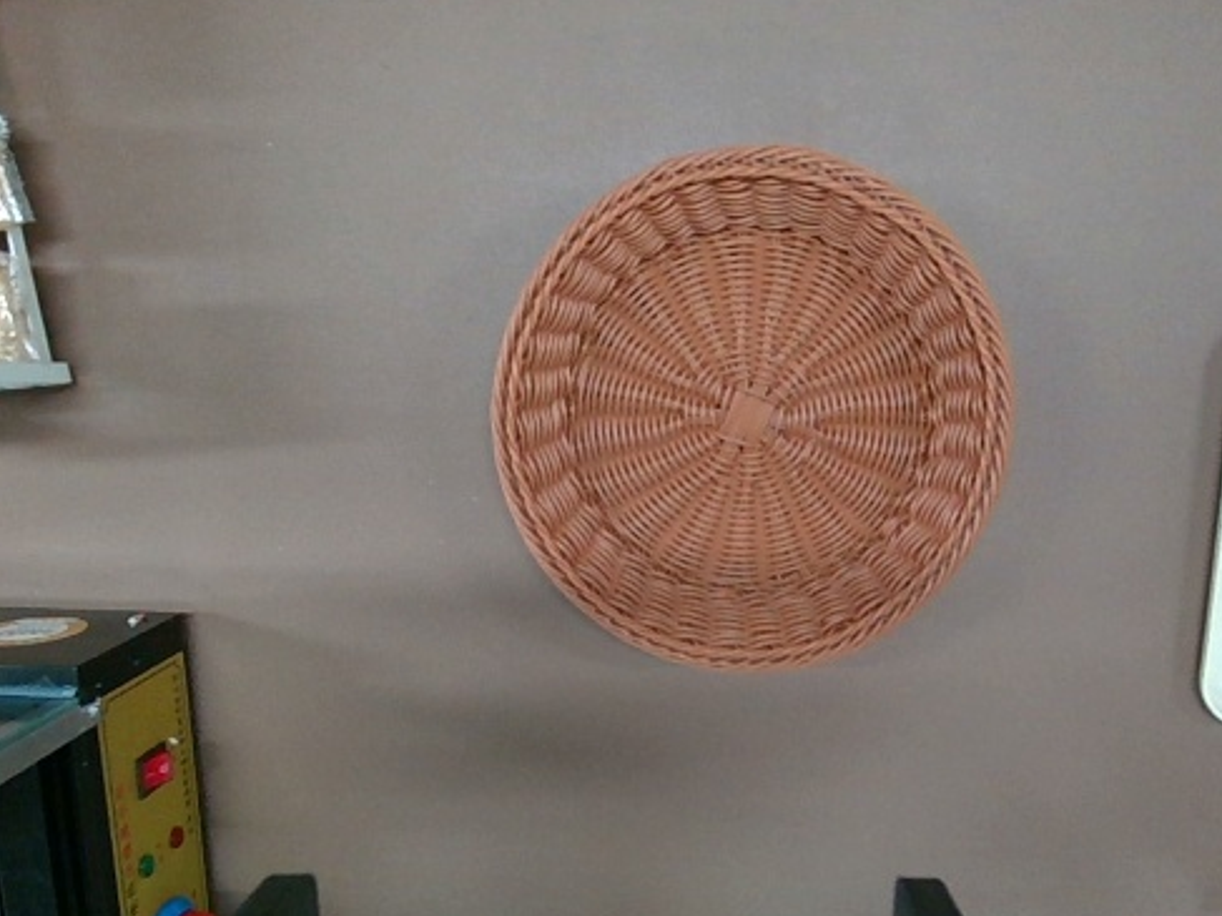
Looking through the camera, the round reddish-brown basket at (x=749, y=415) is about 23.2 in away.
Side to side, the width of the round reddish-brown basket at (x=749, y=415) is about 11.4 in.
